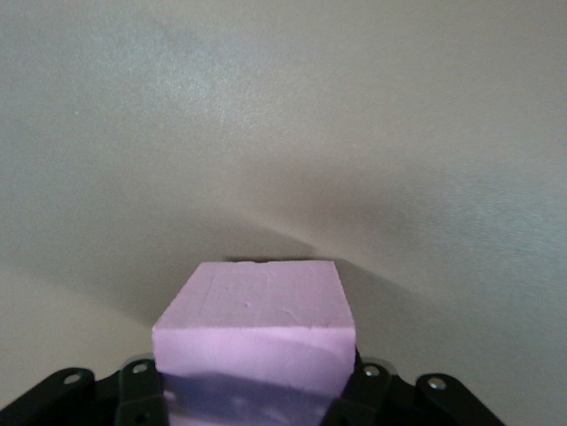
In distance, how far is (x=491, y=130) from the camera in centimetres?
15.5

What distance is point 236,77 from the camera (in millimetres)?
160

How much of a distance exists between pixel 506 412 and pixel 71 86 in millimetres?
281

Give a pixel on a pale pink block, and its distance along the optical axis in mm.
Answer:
(257, 323), 108 mm

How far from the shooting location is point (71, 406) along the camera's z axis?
0.099 metres

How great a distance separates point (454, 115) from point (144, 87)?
0.478 ft

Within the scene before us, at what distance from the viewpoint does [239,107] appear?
0.163 m

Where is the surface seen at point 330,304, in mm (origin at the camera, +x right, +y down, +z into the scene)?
(15, 31, 119)

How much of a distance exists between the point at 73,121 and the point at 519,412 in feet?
0.909

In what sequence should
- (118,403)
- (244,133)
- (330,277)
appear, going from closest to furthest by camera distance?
1. (118,403)
2. (330,277)
3. (244,133)

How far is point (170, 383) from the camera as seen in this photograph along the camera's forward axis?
4.33 inches

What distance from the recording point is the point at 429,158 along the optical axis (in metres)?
0.160

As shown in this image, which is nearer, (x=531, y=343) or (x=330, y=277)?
(x=330, y=277)

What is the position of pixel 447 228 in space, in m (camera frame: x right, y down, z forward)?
(0.078, 0.006, 0.166)

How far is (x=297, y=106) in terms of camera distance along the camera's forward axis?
0.160m

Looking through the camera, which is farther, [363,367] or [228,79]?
[228,79]

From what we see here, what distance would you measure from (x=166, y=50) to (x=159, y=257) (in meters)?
0.103

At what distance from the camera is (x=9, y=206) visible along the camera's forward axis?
183mm
